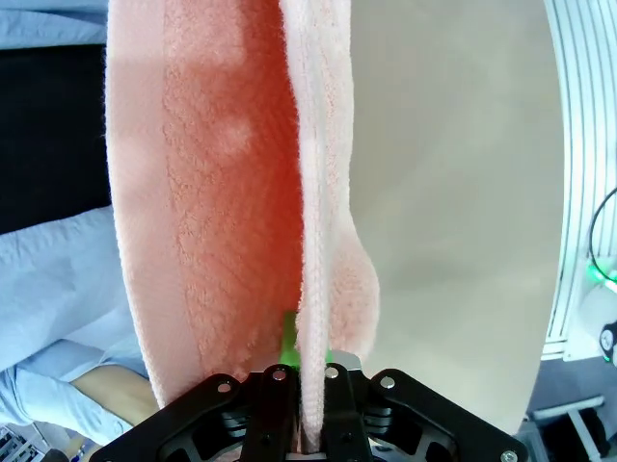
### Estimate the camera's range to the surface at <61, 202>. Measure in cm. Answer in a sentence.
Seen from the camera, the surface at <61, 202> lies at a depth of 34.2 centimeters.

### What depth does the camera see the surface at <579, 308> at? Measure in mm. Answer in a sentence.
Looking through the camera, the surface at <579, 308> is about 553 millimeters away.

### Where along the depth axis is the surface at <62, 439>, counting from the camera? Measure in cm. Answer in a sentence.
The camera is separated from the surface at <62, 439> by 257.3 centimeters.

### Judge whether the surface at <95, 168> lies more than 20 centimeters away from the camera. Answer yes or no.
Yes

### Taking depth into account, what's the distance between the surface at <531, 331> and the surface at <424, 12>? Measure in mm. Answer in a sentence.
The vector from the surface at <531, 331> to the surface at <424, 12> has a length of 485 millimeters.

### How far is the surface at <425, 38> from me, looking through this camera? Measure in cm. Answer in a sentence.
Seen from the camera, the surface at <425, 38> lies at a depth of 37.5 centimeters.

